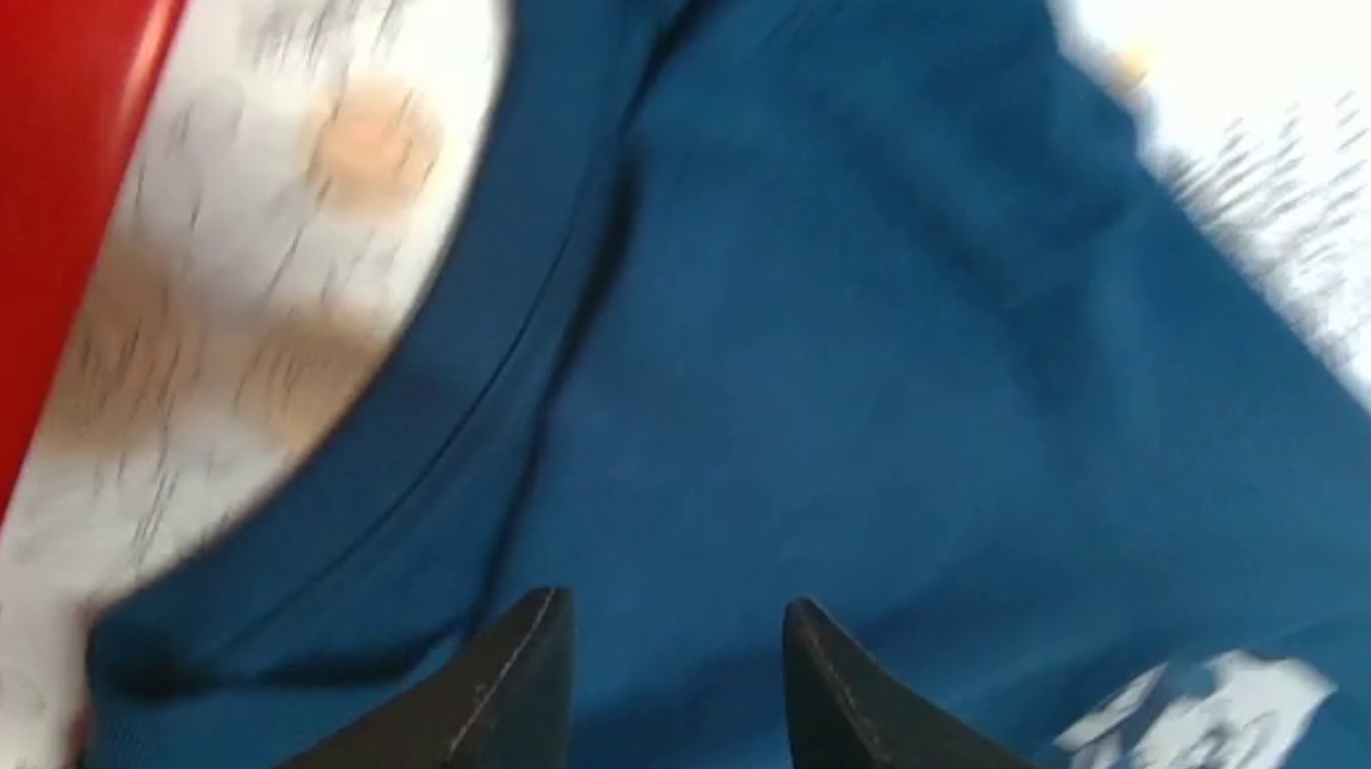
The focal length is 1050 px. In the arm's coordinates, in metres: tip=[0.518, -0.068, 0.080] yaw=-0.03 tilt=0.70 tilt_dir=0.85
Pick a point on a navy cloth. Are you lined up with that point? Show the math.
Navy cloth: pixel (821, 304)
Where the gripper would land if lowered vertically: (537, 495)
Gap right in the picture ≈ 0.058 m
Gap up in the picture ≈ 0.032 m
Picture right, in the arm's axes = (cos(yaw), sin(yaw)) = (cos(-0.03), sin(-0.03)) = (1.000, -0.030)
Picture up, in the arm's axes = (-sin(yaw), cos(yaw)) = (0.030, 1.000)
Move = gap right × picture right + gap up × picture up = 0.058 × (1.000, -0.030) + 0.032 × (0.030, 1.000) = (0.059, 0.030) m
Target = tip + move = (0.518, -0.068) + (0.059, 0.030) = (0.577, -0.038) m
Distance to move = √(0.059² + 0.030²) = 0.066 m
Lined up (within 0.02 m)? 0.066 ≥ 0.02, so no
